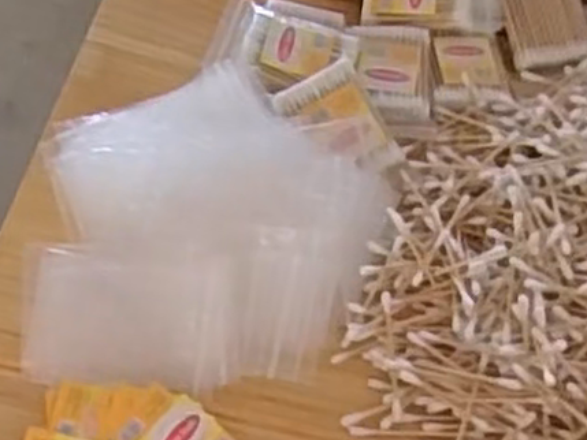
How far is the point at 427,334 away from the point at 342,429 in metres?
0.068

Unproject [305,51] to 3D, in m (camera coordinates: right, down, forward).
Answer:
(0.007, -0.104, 0.590)

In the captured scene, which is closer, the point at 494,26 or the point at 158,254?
the point at 158,254

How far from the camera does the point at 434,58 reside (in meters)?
0.613

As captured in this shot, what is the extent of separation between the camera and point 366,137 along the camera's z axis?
1.841 ft

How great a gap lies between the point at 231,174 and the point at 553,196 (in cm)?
17.7

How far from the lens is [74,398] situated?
0.475 metres

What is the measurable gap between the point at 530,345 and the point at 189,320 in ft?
0.562

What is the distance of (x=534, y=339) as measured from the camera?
0.492 m

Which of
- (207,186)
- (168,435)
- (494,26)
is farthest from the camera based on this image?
(494,26)

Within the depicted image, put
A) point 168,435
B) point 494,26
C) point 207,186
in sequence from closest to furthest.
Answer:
point 168,435, point 207,186, point 494,26

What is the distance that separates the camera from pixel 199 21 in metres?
0.632

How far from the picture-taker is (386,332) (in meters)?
0.516

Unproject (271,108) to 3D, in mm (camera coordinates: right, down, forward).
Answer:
(-13, -65, 555)

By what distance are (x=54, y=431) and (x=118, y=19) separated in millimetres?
282

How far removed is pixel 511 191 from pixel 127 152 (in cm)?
21.1

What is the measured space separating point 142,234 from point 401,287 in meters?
0.143

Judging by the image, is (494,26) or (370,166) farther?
(494,26)

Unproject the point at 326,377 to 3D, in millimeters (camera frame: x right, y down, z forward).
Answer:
(16, 82, 506)

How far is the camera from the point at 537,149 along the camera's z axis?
560 mm

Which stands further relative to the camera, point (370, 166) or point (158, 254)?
point (370, 166)

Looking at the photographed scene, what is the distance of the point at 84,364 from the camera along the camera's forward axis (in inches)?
19.11

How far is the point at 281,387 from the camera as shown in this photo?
498mm
